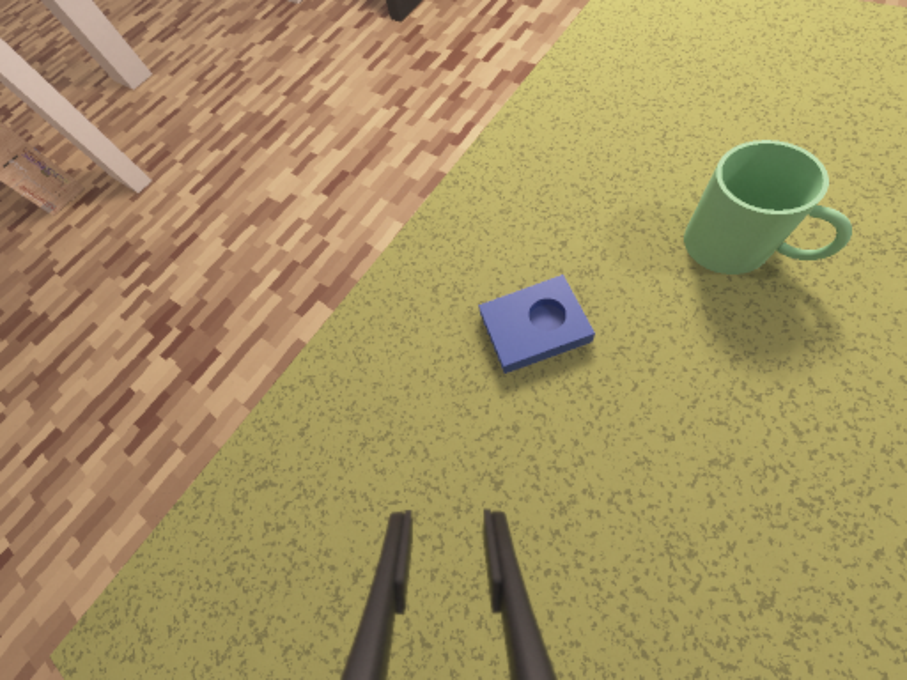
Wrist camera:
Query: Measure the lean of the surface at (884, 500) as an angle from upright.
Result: 90°
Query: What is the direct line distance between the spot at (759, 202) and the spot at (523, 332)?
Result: 27.7 centimeters
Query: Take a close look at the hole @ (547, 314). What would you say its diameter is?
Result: 3.7 centimeters
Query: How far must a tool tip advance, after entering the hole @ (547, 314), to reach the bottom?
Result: 1.3 centimeters
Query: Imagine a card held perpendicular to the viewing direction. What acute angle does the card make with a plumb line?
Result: 64°
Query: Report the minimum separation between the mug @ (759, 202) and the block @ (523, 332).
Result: 13.5 centimeters
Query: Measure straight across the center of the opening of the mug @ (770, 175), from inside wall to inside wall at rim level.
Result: 7.7 centimeters
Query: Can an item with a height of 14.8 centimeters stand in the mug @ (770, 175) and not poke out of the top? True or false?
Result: false
